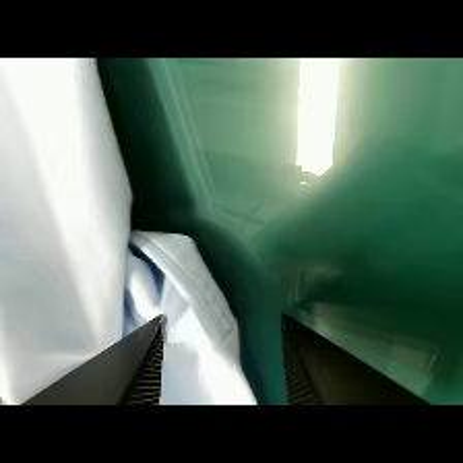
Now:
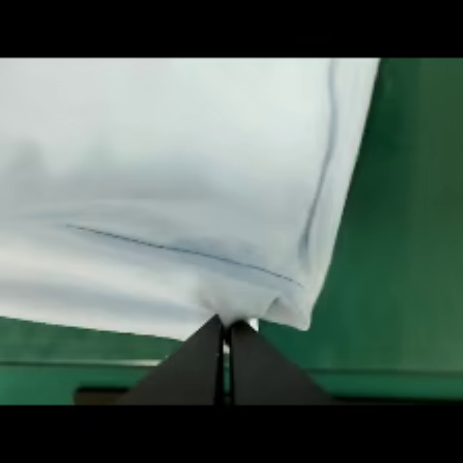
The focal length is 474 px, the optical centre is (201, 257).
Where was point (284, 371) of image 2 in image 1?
on the gripper
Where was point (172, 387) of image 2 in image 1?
on the gripper
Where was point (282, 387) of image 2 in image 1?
on the gripper
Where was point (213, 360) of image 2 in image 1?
on the gripper
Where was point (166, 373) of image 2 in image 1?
on the gripper
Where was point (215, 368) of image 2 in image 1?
on the gripper
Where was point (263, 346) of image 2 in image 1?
on the gripper
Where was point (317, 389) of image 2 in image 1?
on the gripper
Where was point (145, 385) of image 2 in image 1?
on the gripper
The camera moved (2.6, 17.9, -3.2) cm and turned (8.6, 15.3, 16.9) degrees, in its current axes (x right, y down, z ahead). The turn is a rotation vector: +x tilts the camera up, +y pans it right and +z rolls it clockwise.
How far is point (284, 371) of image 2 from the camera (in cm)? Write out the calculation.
In image 1: it moves with the camera, so can't triangulate
Depth by eye ≈ 12.2 cm
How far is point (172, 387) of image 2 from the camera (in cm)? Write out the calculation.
In image 1: it moves with the camera, so can't triangulate
Depth by eye ≈ 11.1 cm
